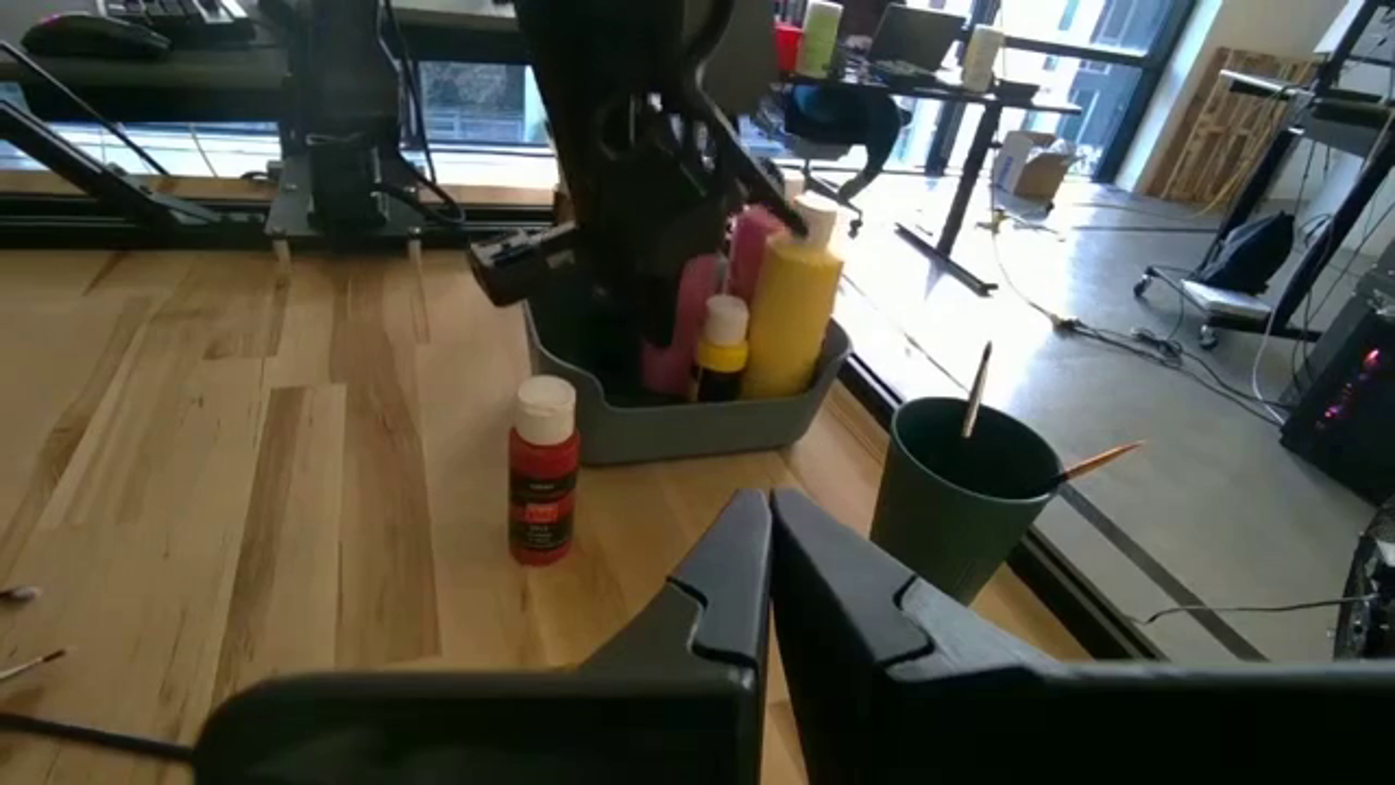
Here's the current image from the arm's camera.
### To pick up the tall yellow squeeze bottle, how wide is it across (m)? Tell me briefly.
I'd put it at 0.051 m.

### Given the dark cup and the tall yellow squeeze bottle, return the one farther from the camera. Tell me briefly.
The tall yellow squeeze bottle is farther.

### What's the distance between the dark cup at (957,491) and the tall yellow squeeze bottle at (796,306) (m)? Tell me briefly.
Looks like 0.165 m.

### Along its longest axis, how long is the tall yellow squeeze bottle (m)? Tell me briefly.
It measures roughly 0.127 m.

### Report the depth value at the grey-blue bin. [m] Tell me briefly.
It's 0.437 m away.

